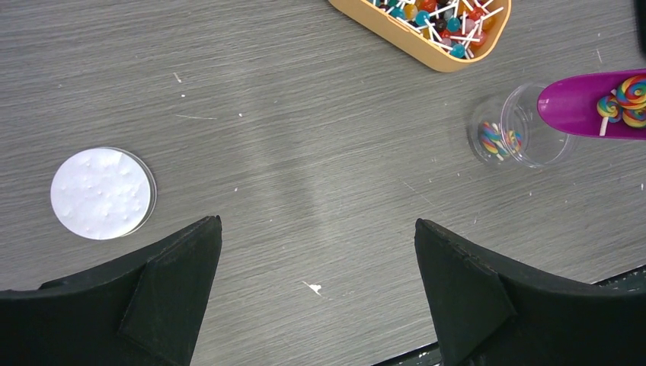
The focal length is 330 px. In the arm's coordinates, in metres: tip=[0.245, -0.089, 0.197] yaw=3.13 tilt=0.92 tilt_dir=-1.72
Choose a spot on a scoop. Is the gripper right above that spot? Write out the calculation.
Scoop: at (568, 98)
Where the gripper would land: (287, 209)
Offset right in the image ≈ 0.232 m
Offset up in the image ≈ 0.097 m
Image right, in the arm's axes = (cos(yaw), sin(yaw)) = (cos(3.13), sin(3.13)) = (-1.000, 0.012)
Image up, in the arm's axes = (-sin(yaw), cos(yaw)) = (-0.012, -1.000)
Move = offset right · image right + offset up · image up = 0.232 · (-1.000, 0.012) + 0.097 · (-0.012, -1.000) = (-0.233, -0.094) m
Goal = tip + move = (0.245, -0.089) + (-0.233, -0.094) = (0.012, -0.183) m
Length of the move = √((-0.233)² + (-0.094)²) = 0.251 m
Lined up (within 0.02 m)? 0.251 ≥ 0.02, so no
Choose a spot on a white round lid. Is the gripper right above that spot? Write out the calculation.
White round lid: at (103, 190)
Where the gripper would land: (287, 209)
Offset right in the image ≈ -0.166 m
Offset up in the image ≈ 0.019 m
Image right, in the arm's axes = (cos(yaw), sin(yaw)) = (cos(3.13), sin(3.13)) = (-1.000, 0.012)
Image up, in the arm's axes = (-sin(yaw), cos(yaw)) = (-0.012, -1.000)
Move = offset right · image right + offset up · image up = -0.166 · (-1.000, 0.012) + 0.019 · (-0.012, -1.000) = (0.166, -0.021) m
Goal = tip + move = (0.245, -0.089) + (0.166, -0.021) = (0.411, -0.110) m
Length of the move = √(0.166² + (-0.021)²) = 0.167 m
Lined up (within 0.02 m)? 0.167 ≥ 0.02, so no
